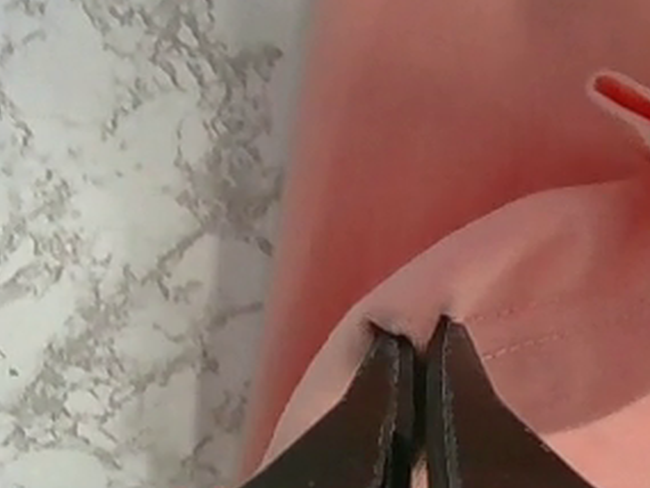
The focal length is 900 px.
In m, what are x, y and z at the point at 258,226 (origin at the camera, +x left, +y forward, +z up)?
(0.014, 0.207, 0.004)

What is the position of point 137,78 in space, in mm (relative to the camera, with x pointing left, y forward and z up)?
(37, 186, 34)

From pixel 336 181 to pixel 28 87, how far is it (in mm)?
66

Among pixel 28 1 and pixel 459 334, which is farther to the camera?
pixel 28 1

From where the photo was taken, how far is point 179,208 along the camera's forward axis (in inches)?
7.93

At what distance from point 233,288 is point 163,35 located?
2.43 inches

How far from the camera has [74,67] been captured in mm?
183

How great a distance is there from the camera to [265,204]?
20.5 centimetres

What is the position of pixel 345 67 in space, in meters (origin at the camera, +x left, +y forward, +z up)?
(-0.005, 0.191, 0.038)

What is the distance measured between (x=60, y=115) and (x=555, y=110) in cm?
10.7

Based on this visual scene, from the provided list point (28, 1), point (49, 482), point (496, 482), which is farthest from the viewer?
point (49, 482)

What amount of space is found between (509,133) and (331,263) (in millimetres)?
51

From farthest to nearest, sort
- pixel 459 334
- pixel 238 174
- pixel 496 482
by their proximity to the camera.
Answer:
pixel 238 174 → pixel 459 334 → pixel 496 482

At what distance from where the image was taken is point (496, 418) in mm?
98

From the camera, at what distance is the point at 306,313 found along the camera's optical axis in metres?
0.217

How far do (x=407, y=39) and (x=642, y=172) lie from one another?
0.059 m

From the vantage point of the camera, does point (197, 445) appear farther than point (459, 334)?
Yes

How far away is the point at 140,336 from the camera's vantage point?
0.708 ft

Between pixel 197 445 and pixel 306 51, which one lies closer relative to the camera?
pixel 306 51

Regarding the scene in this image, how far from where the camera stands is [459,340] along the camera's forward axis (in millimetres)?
130

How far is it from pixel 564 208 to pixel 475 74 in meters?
0.038

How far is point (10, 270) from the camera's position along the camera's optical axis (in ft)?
0.662

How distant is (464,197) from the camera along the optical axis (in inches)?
8.17
